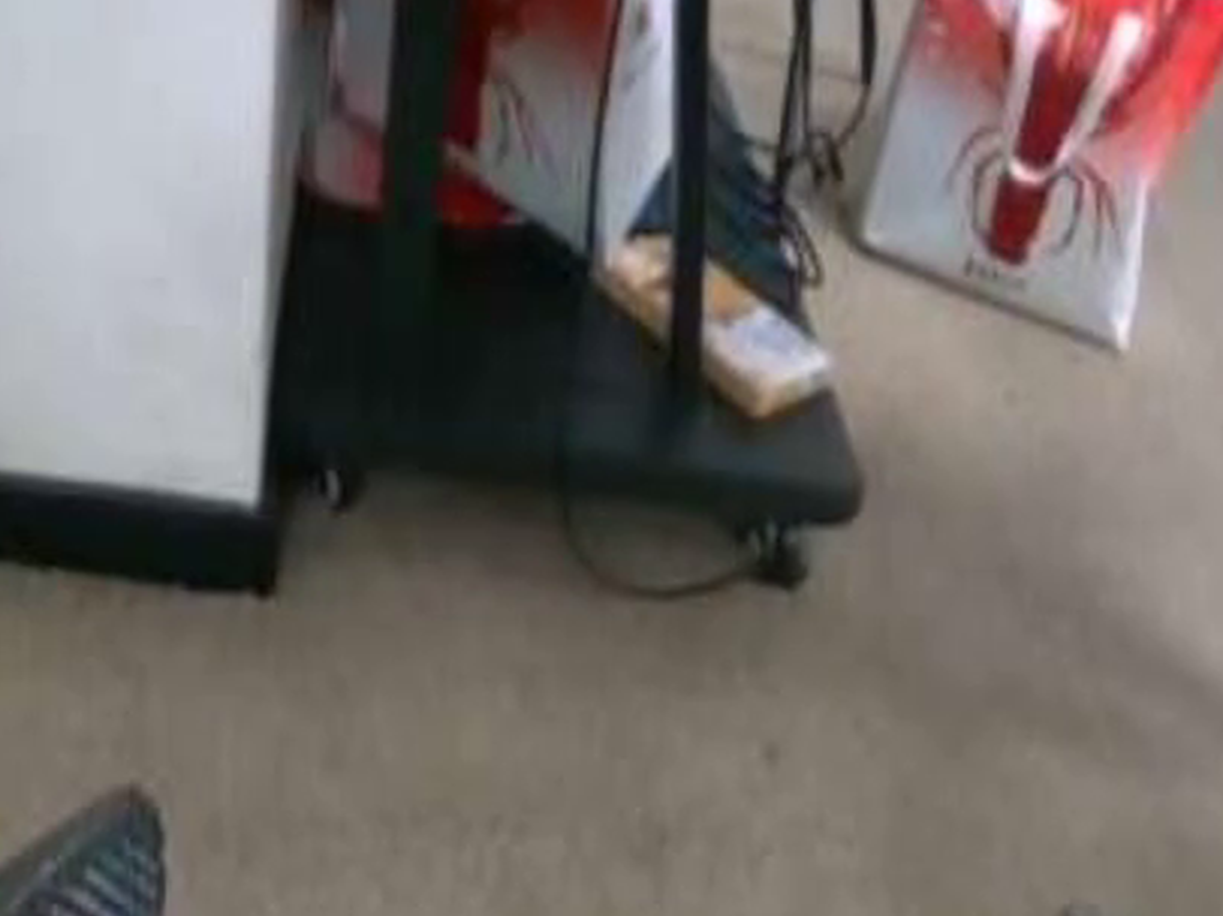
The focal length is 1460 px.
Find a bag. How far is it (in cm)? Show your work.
Location: (1073, 31)
Opposite edges: (905, 40), (1176, 141)
Span in pixels = √((1176 − 905)² + (141 − 40)²) = 289 px
Real span ≈ 27.0 cm
Depth = focal length × real span / span in pixels = 1460 × 27.0 / 289 = 136.4 cm
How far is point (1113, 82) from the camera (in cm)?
138.1
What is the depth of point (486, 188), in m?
1.142
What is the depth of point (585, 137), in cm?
105.7
